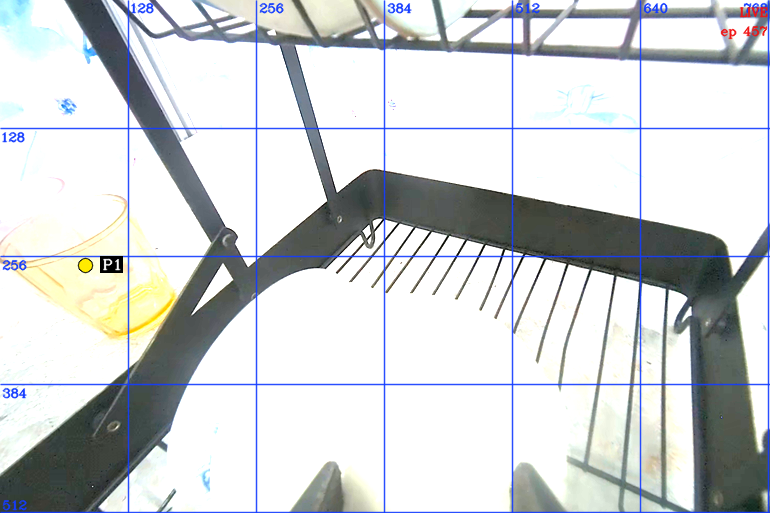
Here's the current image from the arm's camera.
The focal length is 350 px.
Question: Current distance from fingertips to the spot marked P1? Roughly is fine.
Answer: 30 centimetres

